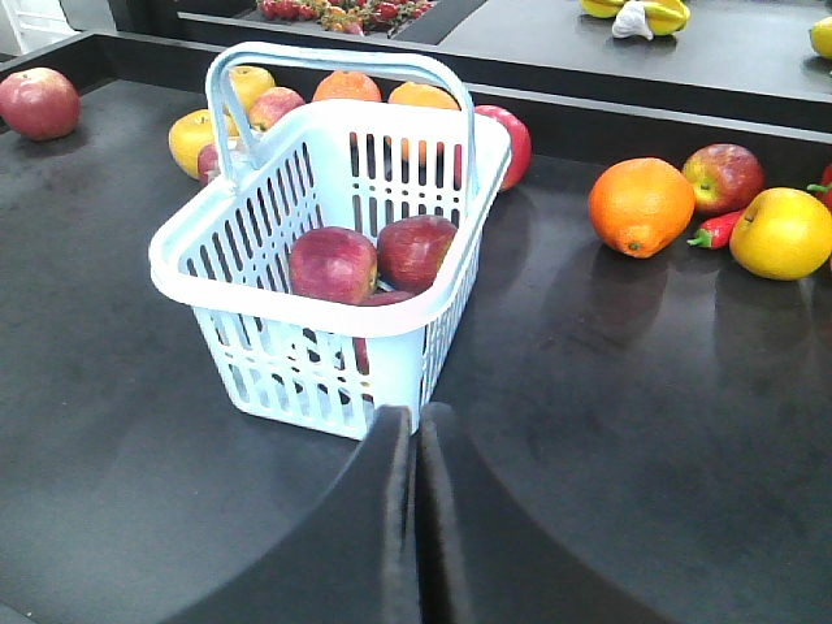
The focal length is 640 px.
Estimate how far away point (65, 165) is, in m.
0.816
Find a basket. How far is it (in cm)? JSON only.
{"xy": [333, 165], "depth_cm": 59.8}
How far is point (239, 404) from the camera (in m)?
0.487
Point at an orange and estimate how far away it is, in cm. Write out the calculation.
Pixel: (642, 200)
Endpoints: (603, 241), (675, 169)
Span in pixels = √((675 - 603)² + (241 - 169)²) = 102 px
True span ≈ 9.2 cm
Depth = focal length × true span / span in pixels = 640 × 9.2 / 102 = 57.7 cm
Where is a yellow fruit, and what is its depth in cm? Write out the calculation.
Pixel: (781, 239)
Endpoints: (760, 276), (810, 195)
Span in pixels = √((810 - 760)² + (276 - 195)²) = 95 px
True span ≈ 8.1 cm
Depth = focal length × true span / span in pixels = 640 × 8.1 / 95 = 54.6 cm
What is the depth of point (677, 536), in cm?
41.7
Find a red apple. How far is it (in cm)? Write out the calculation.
Pixel: (39, 100)
Endpoints: (40, 68), (40, 139)
Span in pixels = 139 - 68 = 71 px
True span ≈ 9.1 cm
Depth = focal length × true span / span in pixels = 640 × 9.1 / 71 = 82.0 cm
